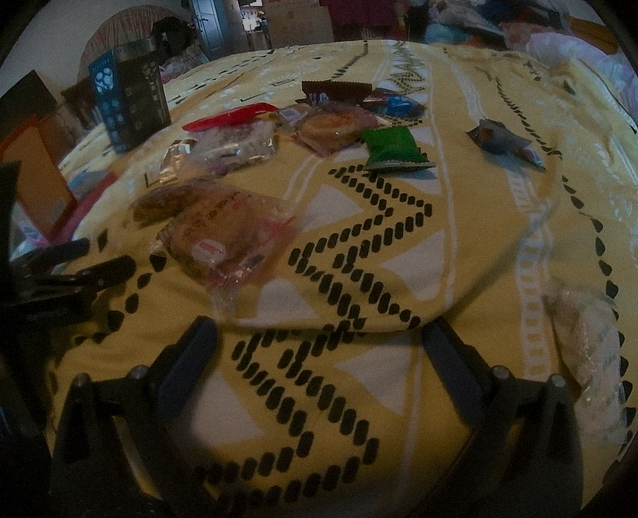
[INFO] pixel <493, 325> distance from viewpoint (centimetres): 8.6
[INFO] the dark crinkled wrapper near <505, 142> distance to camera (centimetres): 14.9
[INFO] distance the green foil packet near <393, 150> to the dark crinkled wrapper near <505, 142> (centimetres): 11.4
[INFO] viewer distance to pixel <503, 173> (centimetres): 14.8
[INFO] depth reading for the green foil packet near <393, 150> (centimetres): 15.5
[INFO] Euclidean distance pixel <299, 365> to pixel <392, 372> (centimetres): 3.7
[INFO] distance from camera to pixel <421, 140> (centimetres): 18.9
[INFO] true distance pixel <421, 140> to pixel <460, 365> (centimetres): 19.0
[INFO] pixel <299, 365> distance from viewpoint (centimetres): 9.1
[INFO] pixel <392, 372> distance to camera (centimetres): 8.3
